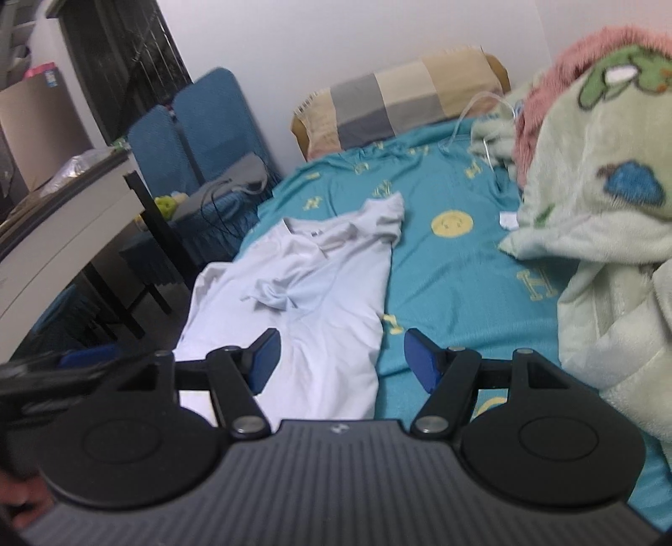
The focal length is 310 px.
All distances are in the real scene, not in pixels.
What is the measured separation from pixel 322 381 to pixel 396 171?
52.3 cm

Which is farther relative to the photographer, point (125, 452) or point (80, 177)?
point (80, 177)

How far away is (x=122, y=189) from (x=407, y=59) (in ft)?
3.599

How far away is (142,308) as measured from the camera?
1621mm

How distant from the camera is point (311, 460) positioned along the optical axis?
1.72 inches

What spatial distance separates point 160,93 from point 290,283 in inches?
62.30

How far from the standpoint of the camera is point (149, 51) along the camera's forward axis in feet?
3.842

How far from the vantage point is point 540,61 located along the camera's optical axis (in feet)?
2.923

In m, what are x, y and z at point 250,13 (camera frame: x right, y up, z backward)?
(-0.387, 1.044, -0.987)

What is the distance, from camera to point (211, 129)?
128.7 centimetres

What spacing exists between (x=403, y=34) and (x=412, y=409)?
1.241 m

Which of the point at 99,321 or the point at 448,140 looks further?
the point at 99,321

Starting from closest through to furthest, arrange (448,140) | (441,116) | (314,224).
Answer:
(314,224), (448,140), (441,116)

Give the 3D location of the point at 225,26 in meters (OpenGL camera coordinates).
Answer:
(-0.508, 1.027, -1.029)

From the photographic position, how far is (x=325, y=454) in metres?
0.045

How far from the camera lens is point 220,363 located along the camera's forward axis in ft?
0.288

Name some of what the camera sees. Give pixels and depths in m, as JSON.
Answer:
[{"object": "shirt", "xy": [303, 303], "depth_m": 0.404}, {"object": "green blanket", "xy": [609, 235], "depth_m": 0.182}, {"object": "checked pillow", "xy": [403, 97], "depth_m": 0.884}]

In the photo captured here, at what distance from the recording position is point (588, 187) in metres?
0.210
